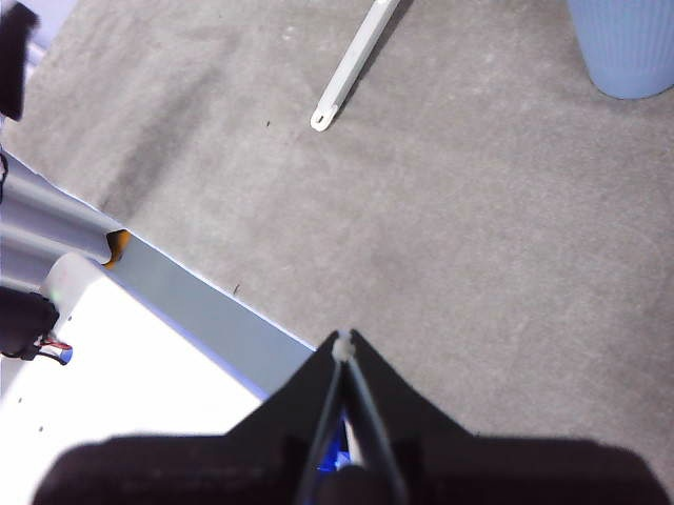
- the spot at pixel (x=590, y=407) depth (centimeters): 25.7
- depth order the spot at pixel (x=115, y=147) vs the spot at pixel (x=220, y=202) - farther: spot at pixel (x=115, y=147)
- range to the spot at pixel (x=343, y=162) (centimeters): 38.5
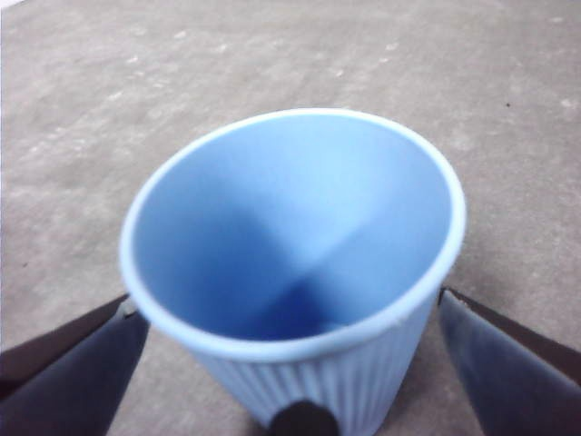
- the spot at pixel (x=217, y=362) depth (centimeters): 7.9
- depth order the spot at pixel (x=436, y=156) vs the spot at pixel (x=541, y=248) - farther: spot at pixel (x=541, y=248)
- range to the spot at pixel (x=374, y=191) (centimeters): 13.1
